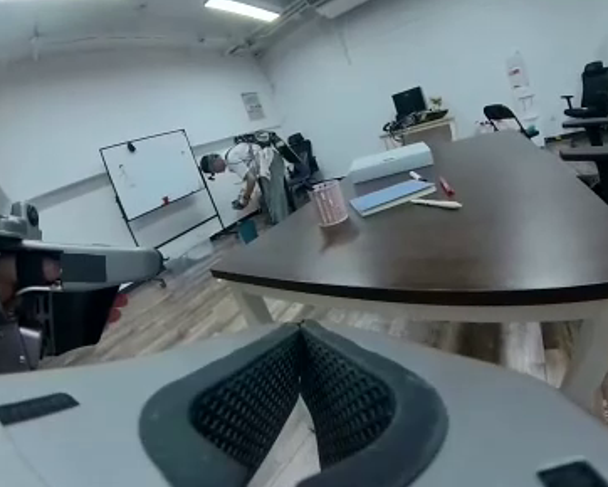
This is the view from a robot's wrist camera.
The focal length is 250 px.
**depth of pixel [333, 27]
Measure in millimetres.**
3452

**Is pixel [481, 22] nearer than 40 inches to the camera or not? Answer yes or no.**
No

